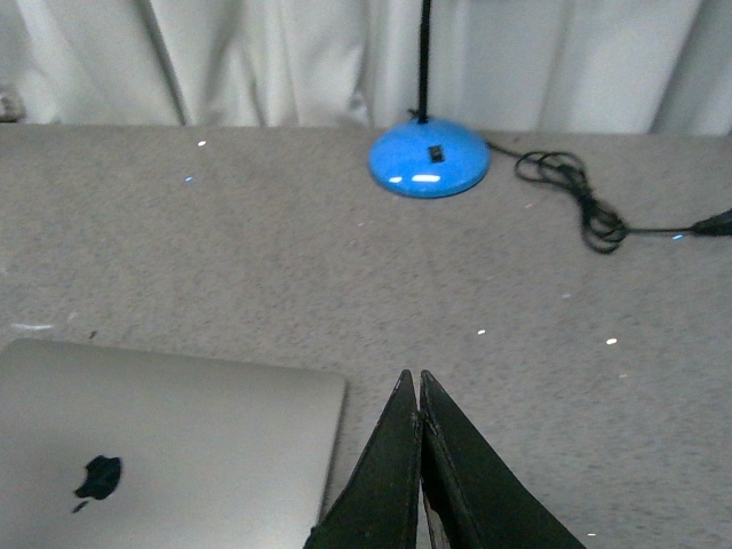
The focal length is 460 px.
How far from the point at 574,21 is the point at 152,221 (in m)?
0.502

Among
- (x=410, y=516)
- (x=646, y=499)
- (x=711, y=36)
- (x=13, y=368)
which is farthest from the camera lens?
(x=711, y=36)

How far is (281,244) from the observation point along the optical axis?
46.1cm

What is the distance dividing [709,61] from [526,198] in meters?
0.249

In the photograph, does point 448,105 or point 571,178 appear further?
point 448,105

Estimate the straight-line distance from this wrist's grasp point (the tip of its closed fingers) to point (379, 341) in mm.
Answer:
274

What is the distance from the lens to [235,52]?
568 mm

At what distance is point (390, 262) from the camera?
16.95 inches

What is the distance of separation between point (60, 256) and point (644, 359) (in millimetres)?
558

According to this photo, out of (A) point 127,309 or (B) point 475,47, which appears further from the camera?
(B) point 475,47

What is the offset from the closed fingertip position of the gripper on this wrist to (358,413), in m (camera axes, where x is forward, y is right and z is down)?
(0.232, -0.014, 0.075)

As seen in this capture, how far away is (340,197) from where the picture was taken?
50.2cm

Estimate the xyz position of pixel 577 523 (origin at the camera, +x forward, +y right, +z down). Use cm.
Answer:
(27.4, 12.8, 14.8)

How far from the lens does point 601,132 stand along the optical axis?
1.784ft

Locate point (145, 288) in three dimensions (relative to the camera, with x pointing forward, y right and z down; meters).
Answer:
(0.436, -0.212, 0.008)

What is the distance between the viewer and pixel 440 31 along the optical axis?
1.598 ft

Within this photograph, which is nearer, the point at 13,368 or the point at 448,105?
the point at 13,368

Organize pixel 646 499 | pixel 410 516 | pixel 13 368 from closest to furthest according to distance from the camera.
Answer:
pixel 410 516 < pixel 646 499 < pixel 13 368

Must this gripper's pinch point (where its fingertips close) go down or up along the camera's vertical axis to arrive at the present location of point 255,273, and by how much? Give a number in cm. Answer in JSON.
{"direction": "up", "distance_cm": 2.8}

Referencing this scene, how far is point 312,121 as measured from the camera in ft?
1.954

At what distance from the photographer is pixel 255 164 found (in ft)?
1.838

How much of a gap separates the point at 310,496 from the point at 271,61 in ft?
1.644

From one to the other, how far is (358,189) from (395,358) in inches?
8.76

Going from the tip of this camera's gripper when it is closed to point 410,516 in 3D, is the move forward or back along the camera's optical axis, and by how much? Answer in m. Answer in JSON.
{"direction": "back", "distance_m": 0.039}

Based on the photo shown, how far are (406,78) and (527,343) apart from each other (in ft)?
1.147

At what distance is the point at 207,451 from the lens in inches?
12.30

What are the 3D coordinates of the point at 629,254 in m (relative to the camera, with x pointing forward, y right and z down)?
(0.411, 0.239, -0.023)
